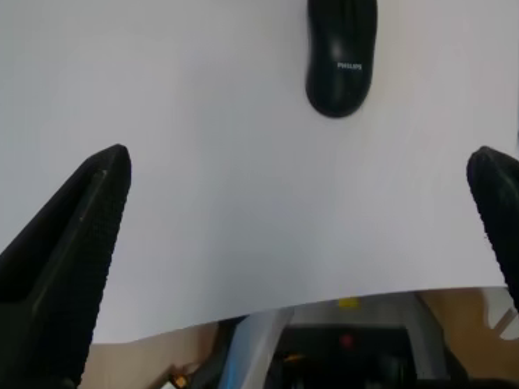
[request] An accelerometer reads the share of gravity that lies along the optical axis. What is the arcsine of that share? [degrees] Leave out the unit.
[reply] 80
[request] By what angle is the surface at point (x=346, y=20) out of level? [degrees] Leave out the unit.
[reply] 7
